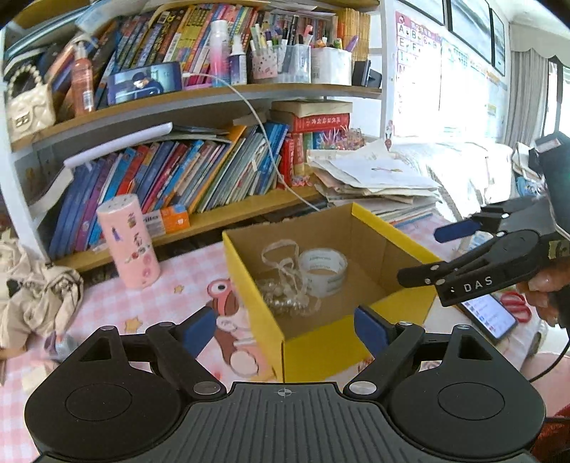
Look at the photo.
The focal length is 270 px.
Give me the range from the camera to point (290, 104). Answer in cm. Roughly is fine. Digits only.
64
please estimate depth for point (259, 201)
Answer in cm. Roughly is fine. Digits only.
66
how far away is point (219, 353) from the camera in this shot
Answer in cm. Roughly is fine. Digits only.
34
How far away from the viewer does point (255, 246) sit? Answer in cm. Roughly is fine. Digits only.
41
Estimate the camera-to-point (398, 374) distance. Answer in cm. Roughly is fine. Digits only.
7
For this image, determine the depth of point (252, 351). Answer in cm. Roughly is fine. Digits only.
34
